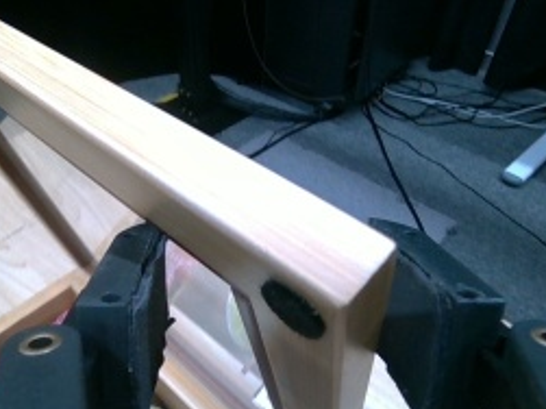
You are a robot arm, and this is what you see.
Point (501, 331) or point (505, 98), which one's closer?
Point (501, 331)
From the camera's point of view, is point (179, 397) more than 0.2 m away? True or false?
True
What distance separates point (418, 114) from the camera, in m?
Around 1.85 m
What is the distance between the camera and point (199, 64), in m?
Around 1.63 m
Checking: how far is point (501, 331) from point (205, 77), in m?
Around 1.69 m
Find the real distance, not the image one, between point (179, 397) and point (157, 66). I need it in m.
Around 1.54 m
How far do you reckon point (418, 114) is from point (505, 98), in m?
Around 0.37 m
Compute the depth of point (157, 66) in camera coordinates. I need it in m.
Around 1.65 m
